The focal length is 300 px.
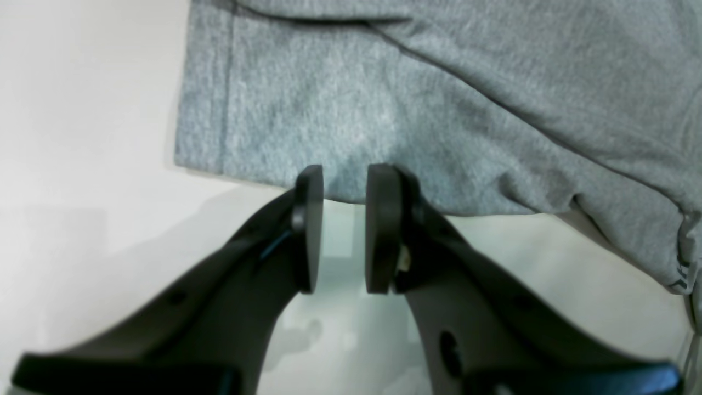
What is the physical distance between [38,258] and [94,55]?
0.277 feet

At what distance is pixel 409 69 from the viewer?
0.169m

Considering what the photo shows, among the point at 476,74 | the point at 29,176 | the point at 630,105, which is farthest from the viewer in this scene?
the point at 630,105

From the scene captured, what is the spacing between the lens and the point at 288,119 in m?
0.146

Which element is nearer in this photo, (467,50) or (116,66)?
(116,66)

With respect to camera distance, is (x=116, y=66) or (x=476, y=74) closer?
(x=116, y=66)

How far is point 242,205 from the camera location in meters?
0.142

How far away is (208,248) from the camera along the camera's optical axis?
137 mm

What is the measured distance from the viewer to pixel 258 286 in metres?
0.080

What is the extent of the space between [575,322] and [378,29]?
0.258 metres

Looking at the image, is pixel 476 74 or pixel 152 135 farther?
pixel 476 74

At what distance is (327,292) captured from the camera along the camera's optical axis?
0.521ft

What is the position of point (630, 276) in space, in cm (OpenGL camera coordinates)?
(24.0, -6.7, -25.8)

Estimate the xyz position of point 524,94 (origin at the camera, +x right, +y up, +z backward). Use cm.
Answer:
(10.9, 6.9, -19.3)

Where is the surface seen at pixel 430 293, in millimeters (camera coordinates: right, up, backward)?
(21, -27, -86)

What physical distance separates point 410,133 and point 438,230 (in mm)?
97

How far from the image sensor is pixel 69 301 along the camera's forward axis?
120 millimetres

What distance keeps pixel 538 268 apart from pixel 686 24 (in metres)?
0.304

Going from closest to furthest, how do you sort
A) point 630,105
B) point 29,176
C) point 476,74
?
point 29,176 → point 476,74 → point 630,105

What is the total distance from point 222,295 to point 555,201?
0.710ft

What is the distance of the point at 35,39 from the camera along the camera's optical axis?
113 millimetres

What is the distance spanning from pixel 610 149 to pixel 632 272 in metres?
0.115

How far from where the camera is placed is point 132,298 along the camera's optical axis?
128 mm
